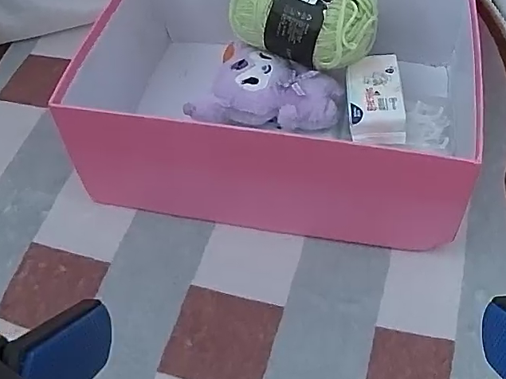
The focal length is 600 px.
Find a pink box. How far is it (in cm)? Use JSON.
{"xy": [266, 180], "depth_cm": 37.2}
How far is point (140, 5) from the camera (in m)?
0.480
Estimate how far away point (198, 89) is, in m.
0.512
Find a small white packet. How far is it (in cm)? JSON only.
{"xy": [378, 100], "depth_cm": 42.8}
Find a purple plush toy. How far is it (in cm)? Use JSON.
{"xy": [266, 96], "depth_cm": 43.4}
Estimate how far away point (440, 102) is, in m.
0.468
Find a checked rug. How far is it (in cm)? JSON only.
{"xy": [107, 279], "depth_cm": 39.6}
